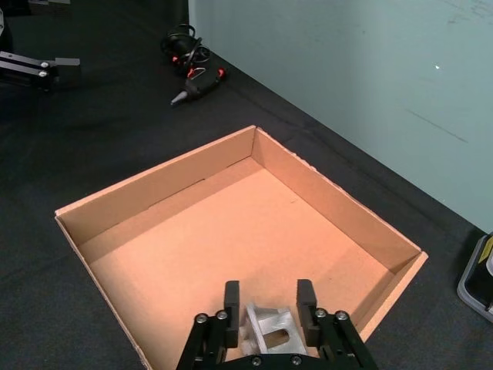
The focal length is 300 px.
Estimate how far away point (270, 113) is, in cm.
41.7
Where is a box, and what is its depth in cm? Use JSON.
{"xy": [235, 210], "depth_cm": 29.0}
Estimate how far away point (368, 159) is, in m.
0.37
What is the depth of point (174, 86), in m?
0.43
